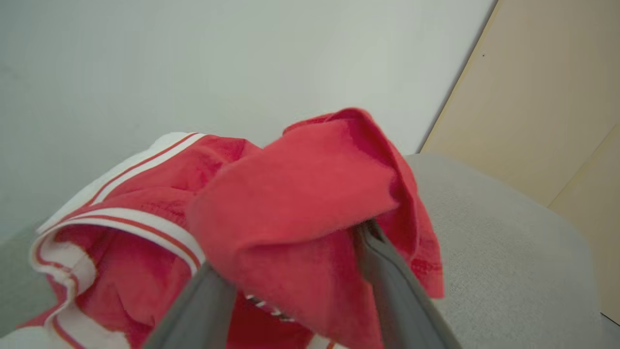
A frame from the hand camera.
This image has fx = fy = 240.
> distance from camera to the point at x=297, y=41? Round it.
0.50m
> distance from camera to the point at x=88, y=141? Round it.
0.39m
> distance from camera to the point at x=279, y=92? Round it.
0.54m
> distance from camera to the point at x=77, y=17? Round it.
0.30m
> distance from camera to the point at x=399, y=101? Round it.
0.82m
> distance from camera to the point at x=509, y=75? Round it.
0.78m
